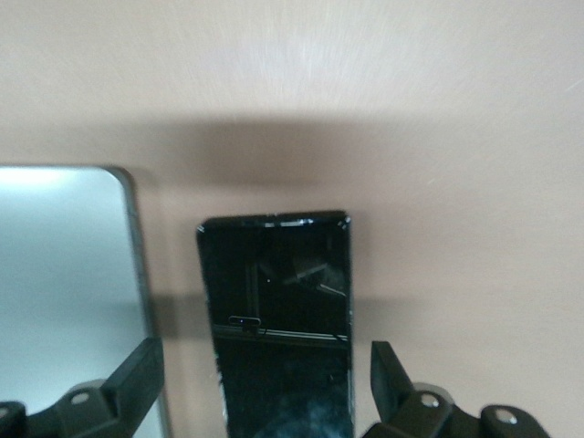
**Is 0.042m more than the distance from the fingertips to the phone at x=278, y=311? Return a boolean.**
true

